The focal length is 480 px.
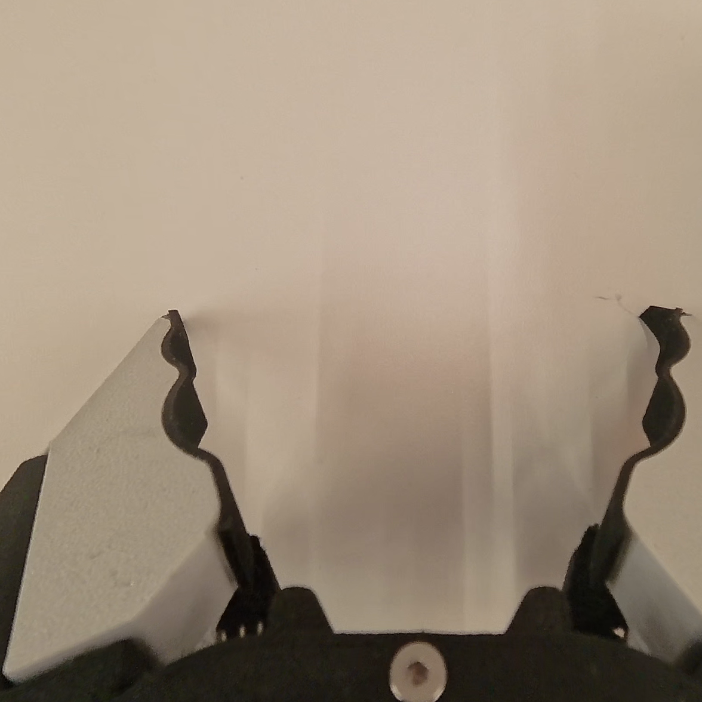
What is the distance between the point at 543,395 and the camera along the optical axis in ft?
0.437

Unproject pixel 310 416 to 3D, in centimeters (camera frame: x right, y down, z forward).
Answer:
(-1.0, 1.9, 14.4)

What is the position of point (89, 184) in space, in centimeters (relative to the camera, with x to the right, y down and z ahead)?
(-8.0, -5.3, 16.8)

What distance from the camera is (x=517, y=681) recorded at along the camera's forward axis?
0.047 meters

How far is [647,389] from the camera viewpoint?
12.8 cm

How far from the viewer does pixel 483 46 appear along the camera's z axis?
0.501 ft

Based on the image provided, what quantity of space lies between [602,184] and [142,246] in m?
0.145

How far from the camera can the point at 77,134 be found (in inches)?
6.73

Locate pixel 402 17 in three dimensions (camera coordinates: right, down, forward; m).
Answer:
(0.019, -0.113, 0.159)

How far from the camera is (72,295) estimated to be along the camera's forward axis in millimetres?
162

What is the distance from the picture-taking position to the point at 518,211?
0.143 metres

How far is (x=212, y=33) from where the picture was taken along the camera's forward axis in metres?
0.169

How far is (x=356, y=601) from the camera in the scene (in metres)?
0.134
